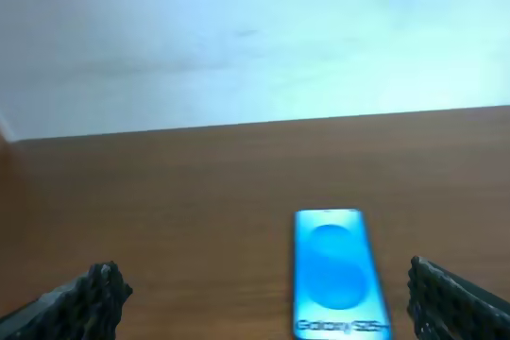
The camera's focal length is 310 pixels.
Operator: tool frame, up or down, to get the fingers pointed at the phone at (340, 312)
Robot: down
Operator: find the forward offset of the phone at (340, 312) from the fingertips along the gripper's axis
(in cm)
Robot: 10.4 cm
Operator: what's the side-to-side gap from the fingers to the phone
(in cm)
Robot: right: 6.0 cm
